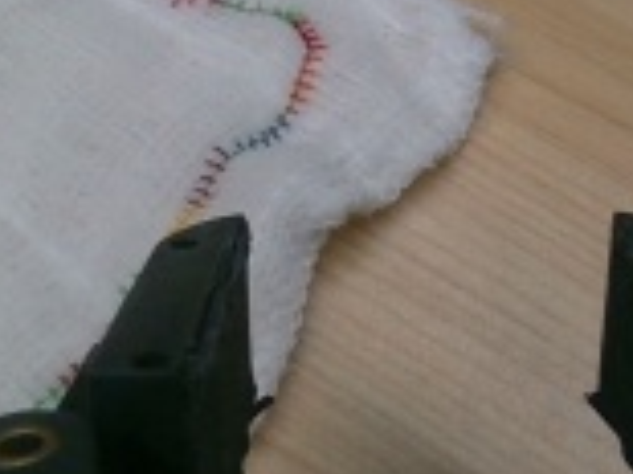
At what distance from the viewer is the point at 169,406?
0.071 metres

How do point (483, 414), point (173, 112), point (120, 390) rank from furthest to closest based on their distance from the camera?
point (173, 112) → point (483, 414) → point (120, 390)

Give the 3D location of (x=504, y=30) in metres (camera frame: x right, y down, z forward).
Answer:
(0.038, -0.041, 0.174)

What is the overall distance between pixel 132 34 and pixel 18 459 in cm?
11.8

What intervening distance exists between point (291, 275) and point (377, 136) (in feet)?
0.101

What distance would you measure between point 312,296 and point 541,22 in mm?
76

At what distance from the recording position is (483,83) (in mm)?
168

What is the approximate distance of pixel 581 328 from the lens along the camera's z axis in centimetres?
14.5

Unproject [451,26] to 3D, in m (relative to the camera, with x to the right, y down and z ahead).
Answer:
(0.026, -0.040, 0.168)

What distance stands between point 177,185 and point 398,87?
4.4 cm

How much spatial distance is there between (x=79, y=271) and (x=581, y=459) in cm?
8.4

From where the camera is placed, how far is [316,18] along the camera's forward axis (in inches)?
6.74

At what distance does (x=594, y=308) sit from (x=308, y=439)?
0.052 meters

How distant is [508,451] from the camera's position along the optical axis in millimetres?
135

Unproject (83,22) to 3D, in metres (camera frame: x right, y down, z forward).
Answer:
(-0.045, -0.042, 0.173)

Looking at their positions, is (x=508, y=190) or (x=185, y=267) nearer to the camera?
(x=185, y=267)

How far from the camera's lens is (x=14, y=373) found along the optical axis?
0.443 ft

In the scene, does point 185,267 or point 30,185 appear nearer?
point 185,267

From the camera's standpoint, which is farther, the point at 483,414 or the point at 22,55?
the point at 22,55

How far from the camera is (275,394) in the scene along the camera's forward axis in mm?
137

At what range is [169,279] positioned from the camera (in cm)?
8.7

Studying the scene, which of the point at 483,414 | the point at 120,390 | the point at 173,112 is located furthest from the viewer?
the point at 173,112

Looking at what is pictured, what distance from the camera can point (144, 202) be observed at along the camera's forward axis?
0.492ft
